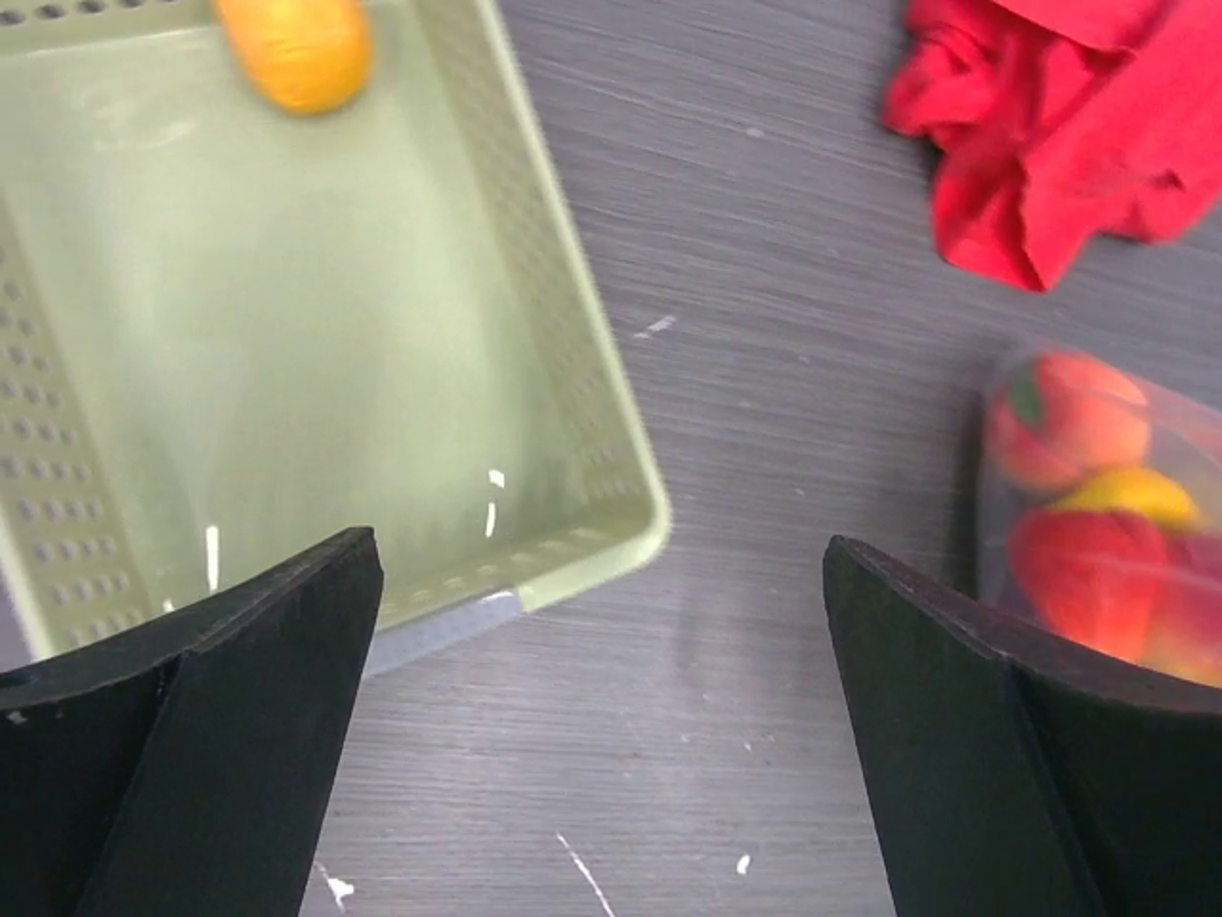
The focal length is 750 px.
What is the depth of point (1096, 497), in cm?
33.9
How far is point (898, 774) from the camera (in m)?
0.111
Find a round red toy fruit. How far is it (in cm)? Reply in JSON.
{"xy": [1066, 419], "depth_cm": 35.4}
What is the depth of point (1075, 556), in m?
0.320
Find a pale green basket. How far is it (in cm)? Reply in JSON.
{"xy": [277, 325], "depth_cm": 32.6}
